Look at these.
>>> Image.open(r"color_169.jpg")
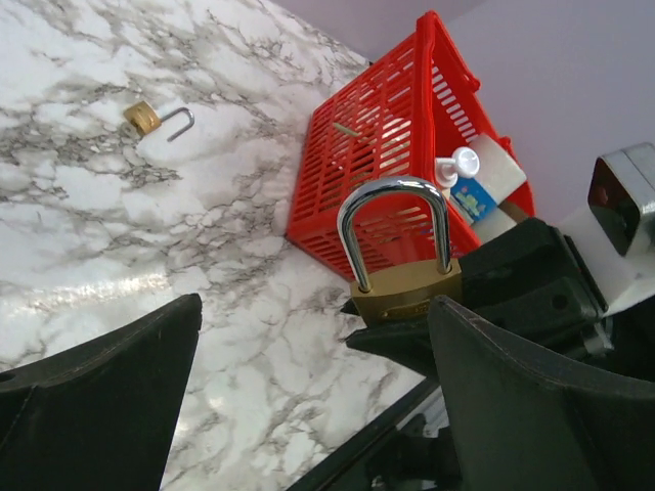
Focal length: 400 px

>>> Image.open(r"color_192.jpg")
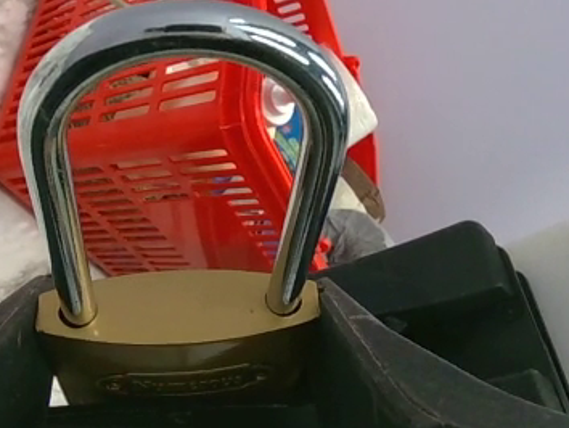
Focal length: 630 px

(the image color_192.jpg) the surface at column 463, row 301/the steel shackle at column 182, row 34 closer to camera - the steel shackle at column 182, row 34
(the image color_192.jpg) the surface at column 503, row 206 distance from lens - 82 centimetres
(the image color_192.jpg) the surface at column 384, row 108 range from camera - 85 centimetres
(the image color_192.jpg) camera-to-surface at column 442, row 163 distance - 83 centimetres
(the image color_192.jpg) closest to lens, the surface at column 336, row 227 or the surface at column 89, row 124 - the surface at column 89, row 124
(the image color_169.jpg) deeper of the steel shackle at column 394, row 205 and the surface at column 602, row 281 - the steel shackle at column 394, row 205
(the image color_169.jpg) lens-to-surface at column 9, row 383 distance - 7 centimetres
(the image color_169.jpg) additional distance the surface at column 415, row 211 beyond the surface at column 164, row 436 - 32 centimetres
